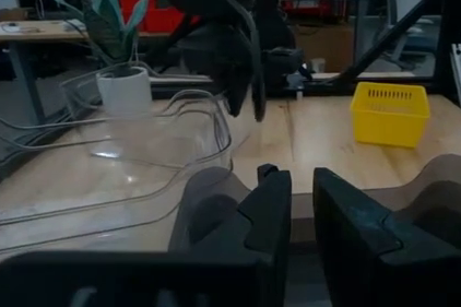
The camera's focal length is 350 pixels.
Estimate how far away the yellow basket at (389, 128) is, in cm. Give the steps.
True size ~ 11.1 cm
Edge pixels: (351, 112), (429, 117)
Size in the image = sqrt((429 - 351)**2 + (117 - 112)**2) = 78 px
Depth = focal length * true size / size in the image = 350 * 11.1 / 78 = 49.8 cm
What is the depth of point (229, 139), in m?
0.562
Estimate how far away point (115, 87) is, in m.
0.680
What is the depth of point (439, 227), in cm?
26.3
